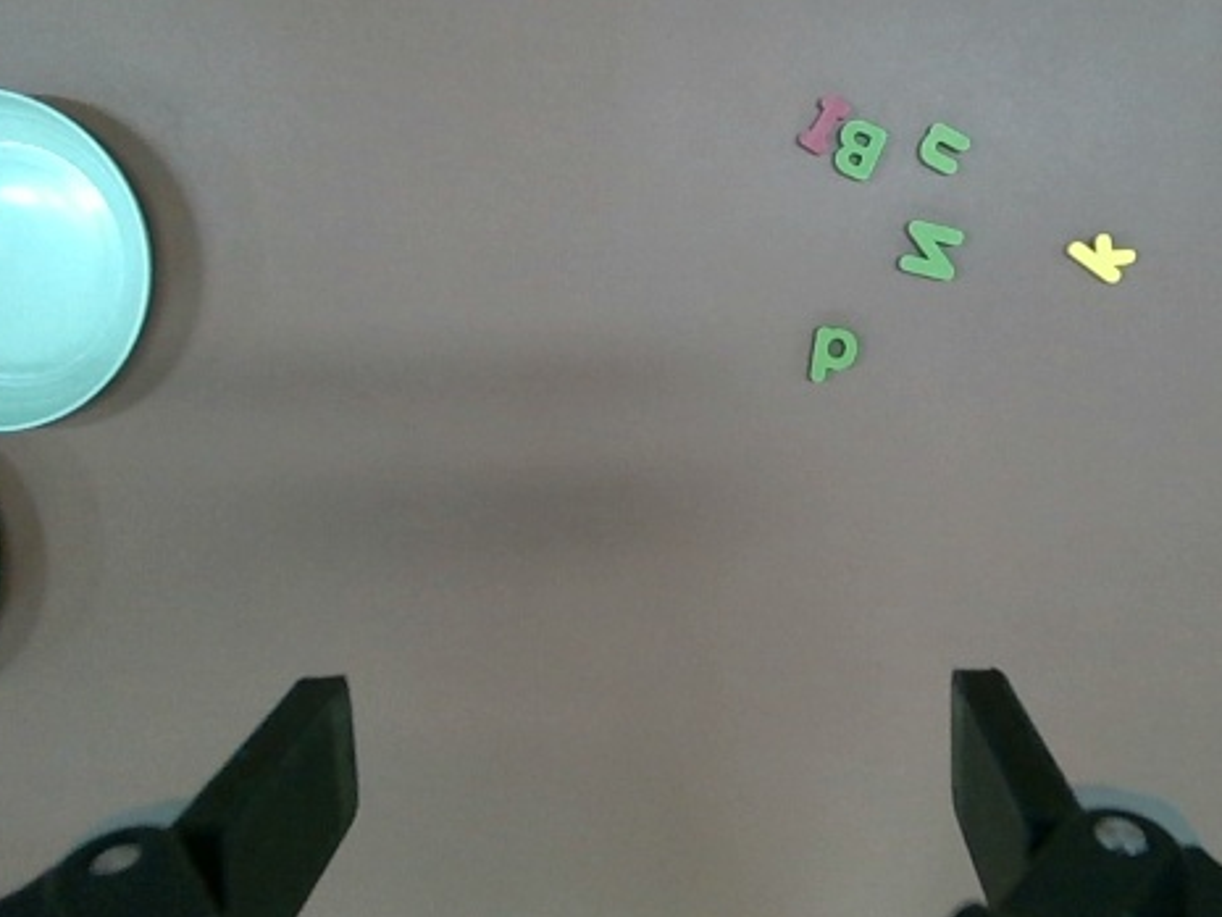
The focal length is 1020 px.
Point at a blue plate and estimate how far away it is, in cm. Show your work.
Pixel: (14, 245)
Edges: (14, 95), (14, 429)
Span in pixels = 429 - 95 = 334 px
True span ≈ 19.2 cm
Distance from the camera = focal length × true span / span in pixels = 1020 × 19.2 / 334 = 58.6 cm
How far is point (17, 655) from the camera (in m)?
0.627
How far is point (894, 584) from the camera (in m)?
0.602
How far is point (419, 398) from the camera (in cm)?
60.1
